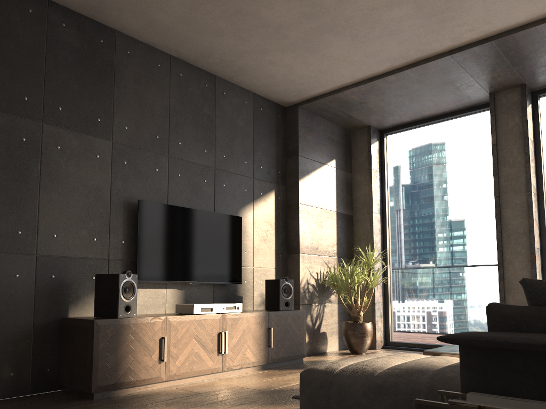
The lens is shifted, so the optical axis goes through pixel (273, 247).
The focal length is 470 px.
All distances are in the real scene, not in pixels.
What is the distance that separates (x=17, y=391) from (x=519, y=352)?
3238 millimetres

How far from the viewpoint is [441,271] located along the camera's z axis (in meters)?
5.92

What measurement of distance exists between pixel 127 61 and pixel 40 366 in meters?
2.69

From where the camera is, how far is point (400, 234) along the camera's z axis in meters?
6.33

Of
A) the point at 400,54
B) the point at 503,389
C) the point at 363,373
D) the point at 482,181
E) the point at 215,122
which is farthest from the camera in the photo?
the point at 482,181

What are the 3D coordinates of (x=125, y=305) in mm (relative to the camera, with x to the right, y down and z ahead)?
(-1098, 434, 3495)

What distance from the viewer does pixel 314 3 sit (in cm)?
380

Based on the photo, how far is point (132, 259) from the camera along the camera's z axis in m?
4.12

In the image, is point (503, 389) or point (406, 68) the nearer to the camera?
point (503, 389)

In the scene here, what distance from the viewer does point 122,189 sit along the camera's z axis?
4096 millimetres

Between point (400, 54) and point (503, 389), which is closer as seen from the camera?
point (503, 389)

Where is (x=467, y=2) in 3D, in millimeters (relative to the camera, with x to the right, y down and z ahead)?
(1567, -1974, 3785)

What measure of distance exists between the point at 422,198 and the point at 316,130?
164cm

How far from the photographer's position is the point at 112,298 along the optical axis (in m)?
3.47

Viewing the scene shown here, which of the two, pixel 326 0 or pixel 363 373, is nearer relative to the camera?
pixel 363 373

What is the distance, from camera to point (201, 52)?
4565mm

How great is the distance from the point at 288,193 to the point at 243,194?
0.75 meters

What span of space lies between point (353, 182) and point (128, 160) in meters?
3.40

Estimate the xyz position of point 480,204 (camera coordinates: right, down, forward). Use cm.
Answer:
(250, -52, 566)

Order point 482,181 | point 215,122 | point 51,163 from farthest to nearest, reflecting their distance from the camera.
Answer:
point 482,181 > point 215,122 > point 51,163

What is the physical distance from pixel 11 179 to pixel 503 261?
4.82m

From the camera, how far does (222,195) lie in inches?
196

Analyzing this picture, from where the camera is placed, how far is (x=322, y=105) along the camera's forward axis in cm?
573
